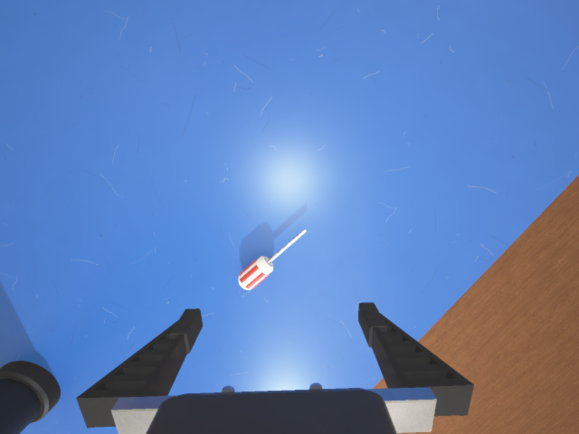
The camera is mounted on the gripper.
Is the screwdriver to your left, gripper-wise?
yes
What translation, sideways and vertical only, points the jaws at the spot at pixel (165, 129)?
125 mm left, 126 mm up
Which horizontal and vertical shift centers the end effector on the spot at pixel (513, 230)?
263 mm right, 17 mm up
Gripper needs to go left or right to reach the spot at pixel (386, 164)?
right
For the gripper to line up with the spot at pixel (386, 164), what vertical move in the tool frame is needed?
90 mm up
